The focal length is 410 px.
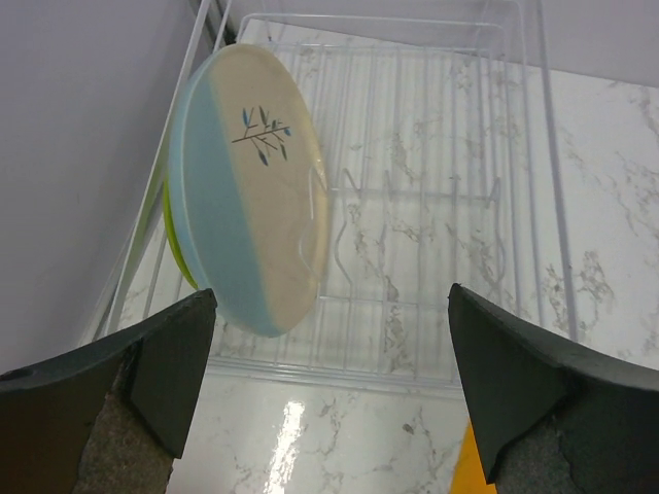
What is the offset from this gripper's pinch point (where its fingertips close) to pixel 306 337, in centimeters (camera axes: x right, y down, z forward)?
(-2.5, 6.4, 22.4)

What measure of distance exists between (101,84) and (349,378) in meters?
0.354

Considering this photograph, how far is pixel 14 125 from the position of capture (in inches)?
11.80

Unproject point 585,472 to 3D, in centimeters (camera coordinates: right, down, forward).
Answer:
(4.4, 4.0, 7.1)

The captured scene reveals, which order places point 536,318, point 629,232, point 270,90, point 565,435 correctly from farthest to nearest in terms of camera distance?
point 629,232 → point 536,318 → point 270,90 → point 565,435

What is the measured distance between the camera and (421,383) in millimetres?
355

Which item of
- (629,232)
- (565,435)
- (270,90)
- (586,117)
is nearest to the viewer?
(565,435)

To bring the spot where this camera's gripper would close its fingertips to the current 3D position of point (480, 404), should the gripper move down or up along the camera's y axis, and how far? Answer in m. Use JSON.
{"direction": "down", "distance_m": 0.027}

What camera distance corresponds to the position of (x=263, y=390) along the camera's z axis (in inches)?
14.11

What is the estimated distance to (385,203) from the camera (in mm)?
418

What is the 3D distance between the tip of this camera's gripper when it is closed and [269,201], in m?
0.167

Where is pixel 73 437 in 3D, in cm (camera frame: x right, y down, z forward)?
(-4.6, 3.3, 6.9)

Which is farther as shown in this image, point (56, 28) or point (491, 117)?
point (491, 117)

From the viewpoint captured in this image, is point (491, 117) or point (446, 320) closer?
point (446, 320)

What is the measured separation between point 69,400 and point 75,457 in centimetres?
1.1

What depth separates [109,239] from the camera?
0.427m

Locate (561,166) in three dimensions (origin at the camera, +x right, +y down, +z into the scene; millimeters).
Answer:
(240, -87, 425)

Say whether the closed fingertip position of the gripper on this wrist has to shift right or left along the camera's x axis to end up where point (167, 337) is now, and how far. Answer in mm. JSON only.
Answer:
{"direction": "left", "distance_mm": 43}

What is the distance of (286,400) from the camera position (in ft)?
1.165

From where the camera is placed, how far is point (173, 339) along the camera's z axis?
0.365ft

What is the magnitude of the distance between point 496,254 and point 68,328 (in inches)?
16.96

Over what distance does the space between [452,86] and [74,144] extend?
39.6 cm

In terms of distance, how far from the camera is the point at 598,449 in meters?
0.065

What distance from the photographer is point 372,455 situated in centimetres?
33.7

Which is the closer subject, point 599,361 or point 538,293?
point 599,361

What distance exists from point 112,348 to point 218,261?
0.481 ft

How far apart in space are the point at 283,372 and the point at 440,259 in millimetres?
182
